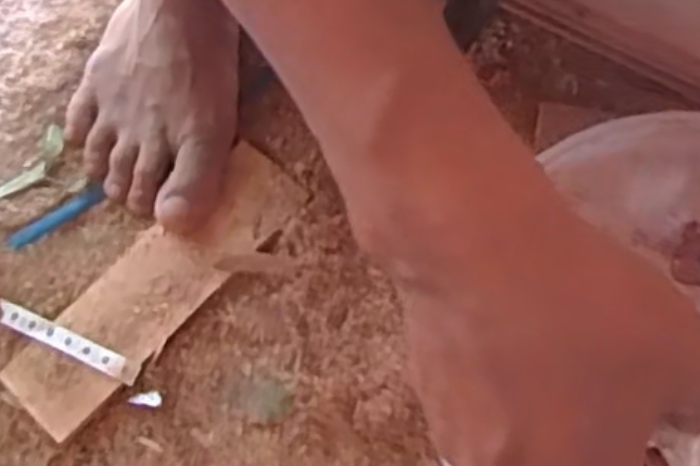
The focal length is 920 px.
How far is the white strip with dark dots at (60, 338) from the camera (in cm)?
50.9
